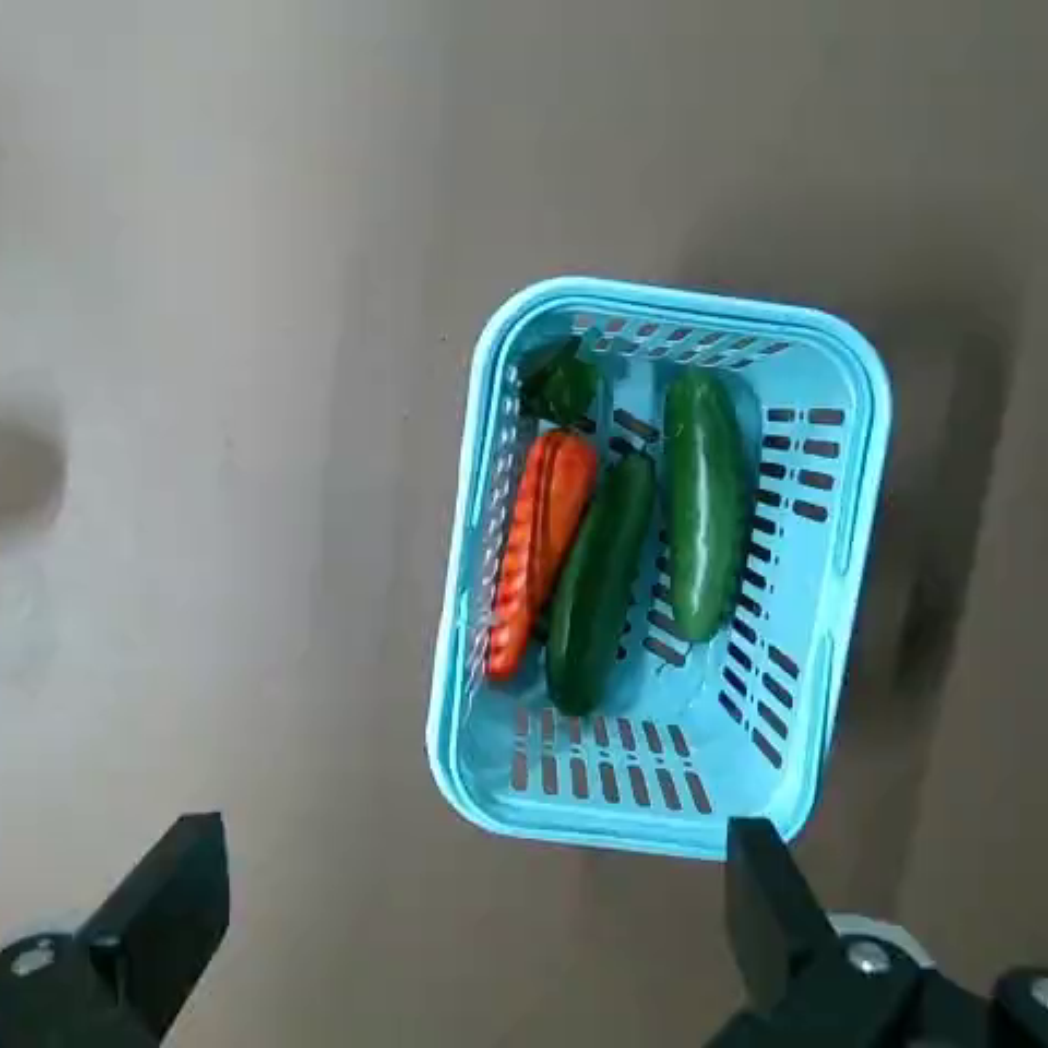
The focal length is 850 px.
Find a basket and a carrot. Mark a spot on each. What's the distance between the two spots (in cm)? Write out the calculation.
Basket: at (708, 732), depth: about 53.2 cm
Carrot: at (557, 479), depth: about 50.8 cm
Gap across the image: about 18.5 cm
Depth gap = 53.2 - 50.8 = 2.4 cm
Straight-line distance = sqrt(gap across the image^2 + depth gap^2) = sqrt(18.5^2 + 2.4^2) = 18.7 cm
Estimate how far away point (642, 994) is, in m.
0.607
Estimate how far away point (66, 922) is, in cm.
59.4
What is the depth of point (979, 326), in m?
0.541
